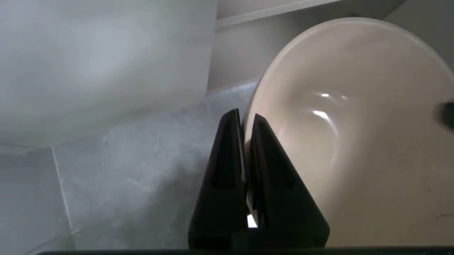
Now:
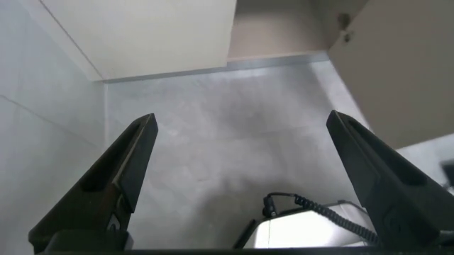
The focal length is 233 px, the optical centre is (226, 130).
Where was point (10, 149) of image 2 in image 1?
out of view
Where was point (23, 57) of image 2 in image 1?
out of view
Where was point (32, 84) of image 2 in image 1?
out of view
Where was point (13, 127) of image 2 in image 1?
out of view
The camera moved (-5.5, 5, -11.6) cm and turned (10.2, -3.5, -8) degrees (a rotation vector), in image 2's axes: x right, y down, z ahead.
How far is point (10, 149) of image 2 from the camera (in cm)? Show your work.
Same point in image 1: out of view, so can't triangulate
Estimated depth ≈ 36.0 cm
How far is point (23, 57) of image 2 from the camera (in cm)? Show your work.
Same point in image 1: out of view, so can't triangulate
Estimated depth ≈ 40.8 cm
